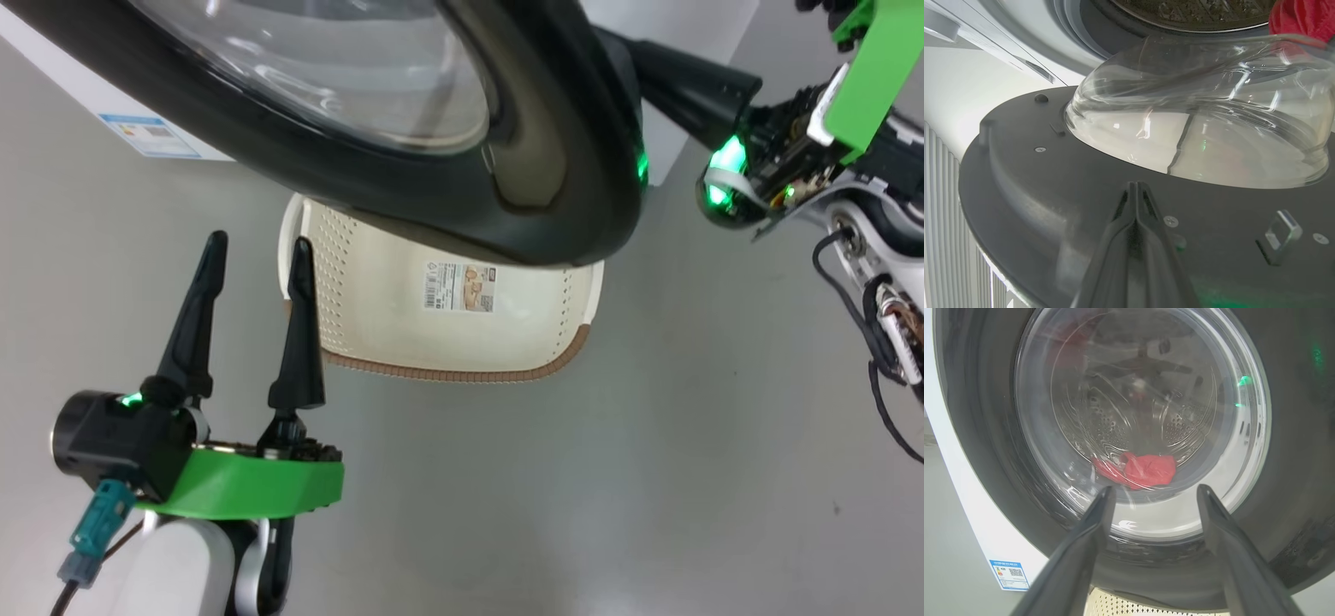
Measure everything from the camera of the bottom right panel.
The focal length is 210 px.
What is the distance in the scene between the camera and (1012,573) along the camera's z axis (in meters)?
0.50

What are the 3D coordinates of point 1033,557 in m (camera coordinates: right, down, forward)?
(-0.209, 0.209, 0.466)

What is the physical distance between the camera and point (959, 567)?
63.2cm

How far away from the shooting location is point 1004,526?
0.43 meters

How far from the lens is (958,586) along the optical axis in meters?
0.58

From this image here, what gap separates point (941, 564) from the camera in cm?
63.8

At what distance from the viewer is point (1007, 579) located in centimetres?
51.3

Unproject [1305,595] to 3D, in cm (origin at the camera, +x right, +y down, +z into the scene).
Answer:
(52.3, 40.1, 51.9)

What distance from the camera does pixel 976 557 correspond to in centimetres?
66.5

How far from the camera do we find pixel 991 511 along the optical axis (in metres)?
0.41
